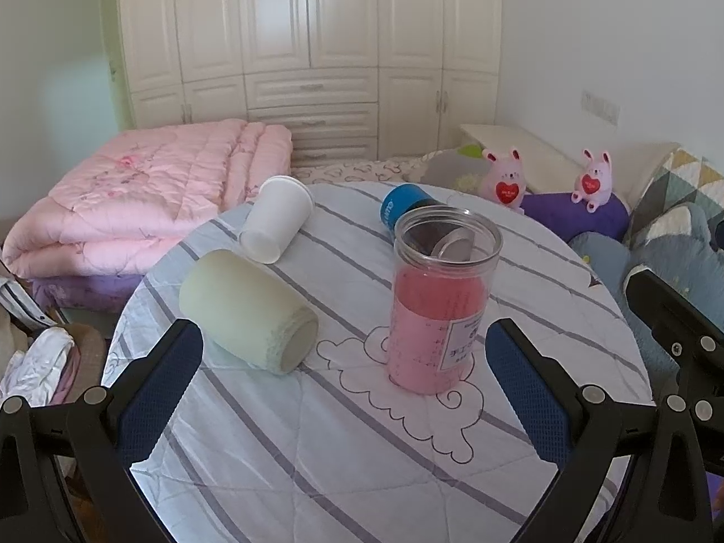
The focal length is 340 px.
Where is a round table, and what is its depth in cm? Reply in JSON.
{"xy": [326, 469], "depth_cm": 18.7}
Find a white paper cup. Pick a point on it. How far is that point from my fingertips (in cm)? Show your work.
Where the fingertips would meet: pixel (341, 313), depth: about 13.1 cm
White paper cup: pixel (275, 217), depth: about 38.1 cm
Ahead = object depth - fingertip depth = 38.1 - 13.1 = 25.0 cm
Right of the fingertips: about -7.4 cm
Down from the fingertips: about -4.2 cm
Distance = sqrt(ahead^2 + right^2 + down^2) = sqrt(25.0^2 + (-7.4)^2 + (-4.2)^2) = 26.4 cm
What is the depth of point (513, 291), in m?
0.331
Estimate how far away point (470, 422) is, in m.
0.212
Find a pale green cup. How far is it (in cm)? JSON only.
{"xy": [245, 311], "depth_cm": 24.5}
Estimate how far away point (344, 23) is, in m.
1.725
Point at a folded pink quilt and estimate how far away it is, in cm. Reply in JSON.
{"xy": [142, 208], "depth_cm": 83.3}
